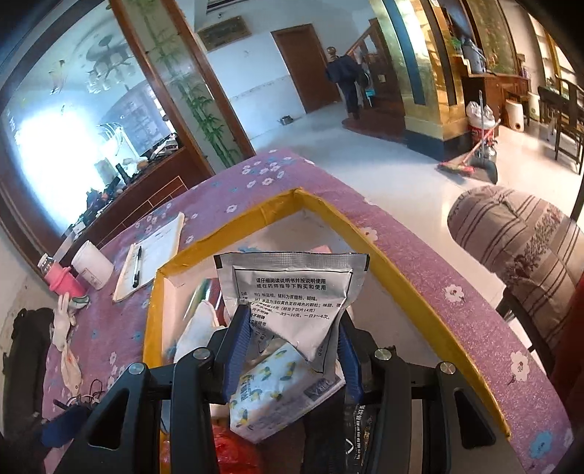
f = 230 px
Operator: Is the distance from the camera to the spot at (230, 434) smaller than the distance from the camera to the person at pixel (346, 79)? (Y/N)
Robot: Y.
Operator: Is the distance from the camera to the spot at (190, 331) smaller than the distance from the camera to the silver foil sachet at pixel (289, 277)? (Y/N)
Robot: N.
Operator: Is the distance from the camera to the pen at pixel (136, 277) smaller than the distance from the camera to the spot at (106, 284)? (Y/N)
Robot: Y.
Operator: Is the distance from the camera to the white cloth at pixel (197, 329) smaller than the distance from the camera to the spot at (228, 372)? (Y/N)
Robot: N.
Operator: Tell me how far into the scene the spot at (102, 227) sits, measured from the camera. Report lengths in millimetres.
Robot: 910 millimetres, roughly.
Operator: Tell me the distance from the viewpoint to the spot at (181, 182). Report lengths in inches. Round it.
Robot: I'd say 41 inches.
